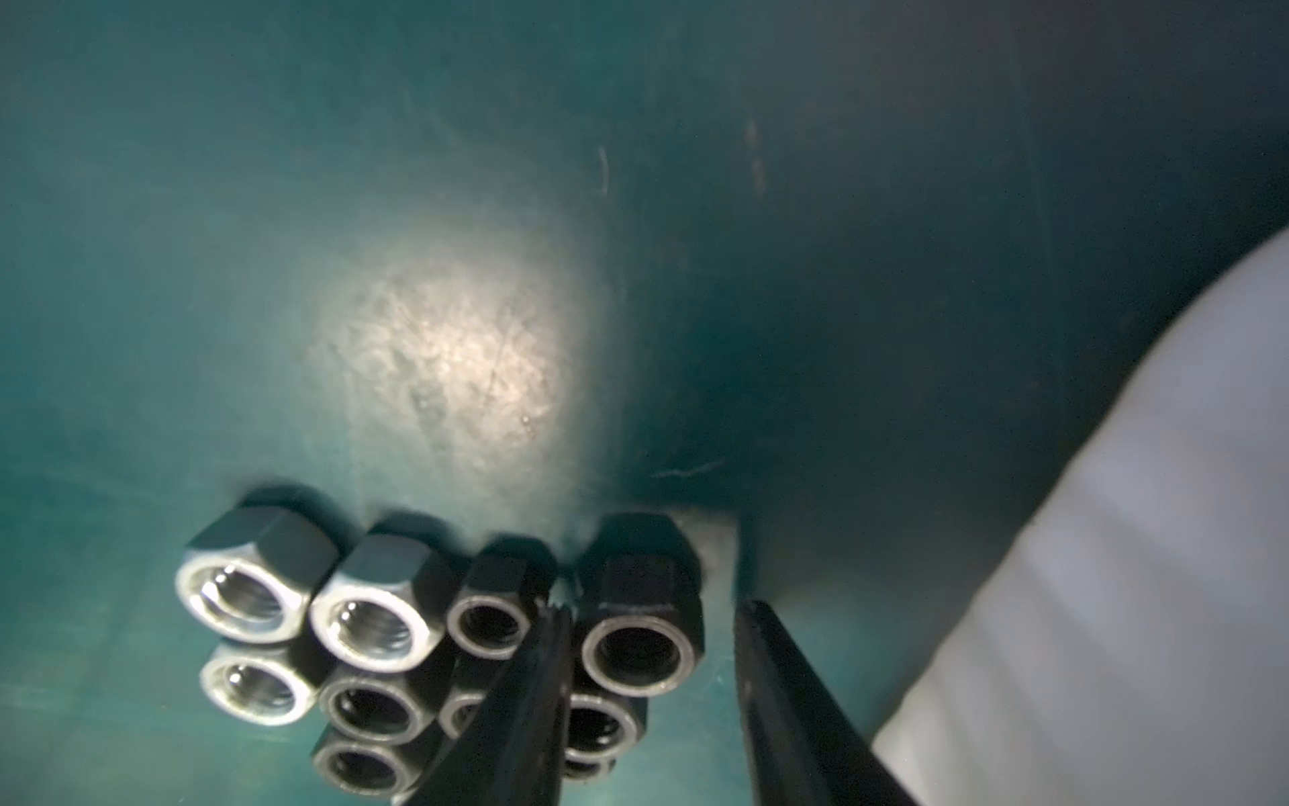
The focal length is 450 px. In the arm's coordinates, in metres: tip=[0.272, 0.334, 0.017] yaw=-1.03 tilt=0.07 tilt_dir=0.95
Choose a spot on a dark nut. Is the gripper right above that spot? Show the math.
Dark nut: pixel (257, 563)
Where the gripper would land: (644, 651)
Offset right in the image ≈ -0.072 m
Offset up in the image ≈ 0.024 m
Image right, in the arm's axes = (cos(yaw), sin(yaw)) = (cos(-1.03), sin(-1.03)) = (0.515, -0.857)
Image up, in the arm's axes = (-sin(yaw), cos(yaw)) = (0.857, 0.515)
Move = offset right × image right + offset up × image up = -0.072 × (0.515, -0.857) + 0.024 × (0.857, 0.515) = (-0.017, 0.074) m
Target = tip + move = (0.272, 0.334) + (-0.017, 0.074) = (0.255, 0.408) m
Distance to move = √((-0.017)² + 0.074²) = 0.076 m
Lined up (within 0.02 m)? 0.076 ≥ 0.02, so no
